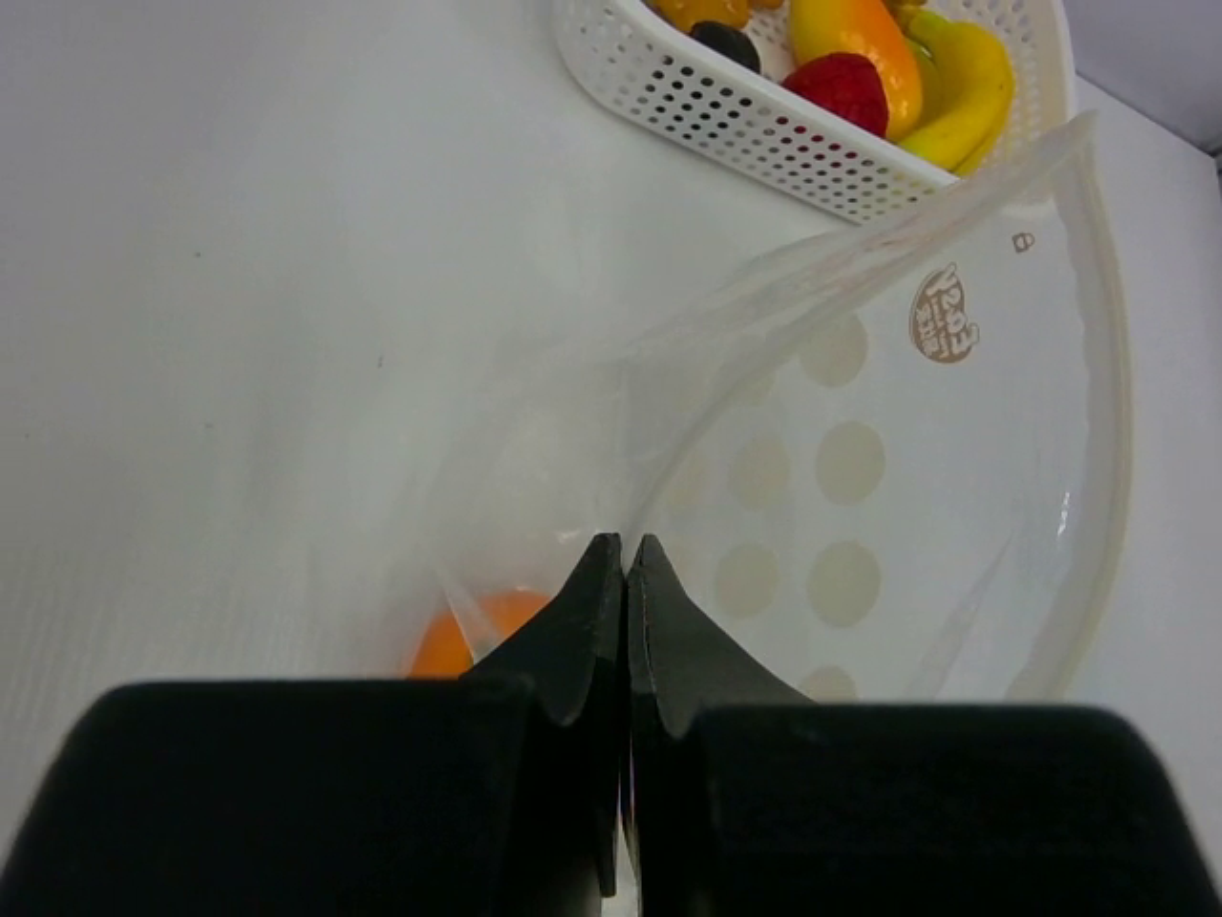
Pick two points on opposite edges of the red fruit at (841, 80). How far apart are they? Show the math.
True size ≈ 5.2 cm
Opposite edges: (808, 63), (887, 105)
Size in pixels = √((887 − 808)² + (105 − 63)²) = 89 px
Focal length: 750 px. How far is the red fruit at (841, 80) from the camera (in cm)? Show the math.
Depth = focal length × true size ÷ size in pixels = 750 × 5.2 ÷ 89 = 43.8 cm
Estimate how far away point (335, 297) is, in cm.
33.3
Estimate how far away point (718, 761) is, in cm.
3.3
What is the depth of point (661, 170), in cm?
42.9
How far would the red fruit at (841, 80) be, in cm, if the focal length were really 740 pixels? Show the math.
Depth = focal length × true size ÷ size in pixels = 740 × 5.2 ÷ 89 = 43.2 cm
